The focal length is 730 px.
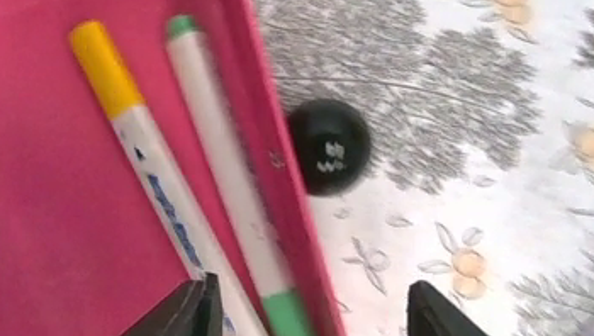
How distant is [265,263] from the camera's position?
0.741 feet

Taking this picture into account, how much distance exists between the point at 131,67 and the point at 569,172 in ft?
0.502

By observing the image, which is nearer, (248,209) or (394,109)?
(248,209)

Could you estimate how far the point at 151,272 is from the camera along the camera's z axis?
0.232m

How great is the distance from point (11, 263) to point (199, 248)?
0.198 ft

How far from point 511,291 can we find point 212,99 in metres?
0.119

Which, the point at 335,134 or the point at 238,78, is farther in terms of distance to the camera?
the point at 238,78

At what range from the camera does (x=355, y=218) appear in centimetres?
24.7

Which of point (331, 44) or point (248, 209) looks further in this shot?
point (331, 44)

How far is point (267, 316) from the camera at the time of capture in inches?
8.94

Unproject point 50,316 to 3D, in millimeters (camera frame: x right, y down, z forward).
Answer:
(-77, 47, 229)

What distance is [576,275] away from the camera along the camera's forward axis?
9.76 inches

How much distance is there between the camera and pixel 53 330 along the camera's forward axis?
0.229m

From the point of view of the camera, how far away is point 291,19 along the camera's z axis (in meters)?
0.254

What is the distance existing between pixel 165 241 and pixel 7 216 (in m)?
0.050

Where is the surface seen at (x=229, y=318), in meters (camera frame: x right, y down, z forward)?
(-0.020, 0.046, 0.221)

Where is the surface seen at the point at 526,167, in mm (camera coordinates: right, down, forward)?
(80, 0, 251)

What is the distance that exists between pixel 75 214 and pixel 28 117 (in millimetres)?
35

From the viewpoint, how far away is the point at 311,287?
21.1 centimetres

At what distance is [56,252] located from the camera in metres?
0.232

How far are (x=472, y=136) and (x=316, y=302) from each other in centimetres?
8.5
